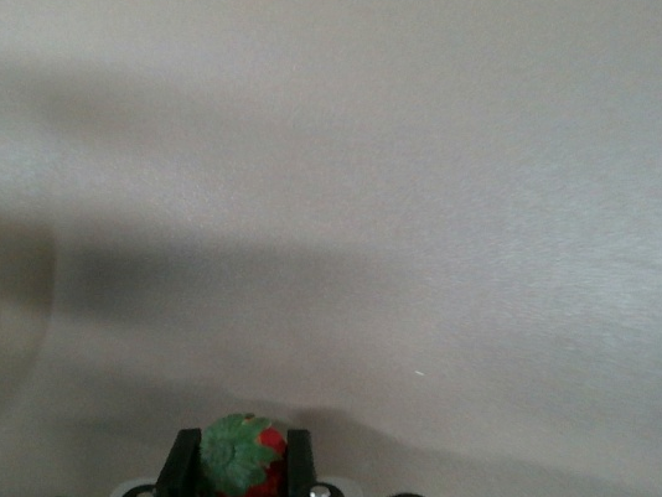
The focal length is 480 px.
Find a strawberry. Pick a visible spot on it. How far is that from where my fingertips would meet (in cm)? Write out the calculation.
Where the fingertips would meet: pixel (244, 455), depth ≈ 16.4 cm
Strawberry: pixel (243, 451), depth ≈ 13.7 cm
Forward = object depth - fingertip depth = 13.7 - 16.4 = -2.7 cm
Right of the fingertips ≈ 0.2 cm
Down from the fingertips ≈ -1.1 cm
Distance = √(forward² + right² + down²) = √((-2.7)² + 0.2² + (-1.1)²) = 2.9 cm
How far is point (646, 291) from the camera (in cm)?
15.5
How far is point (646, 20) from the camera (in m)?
0.154
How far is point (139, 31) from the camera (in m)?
0.194
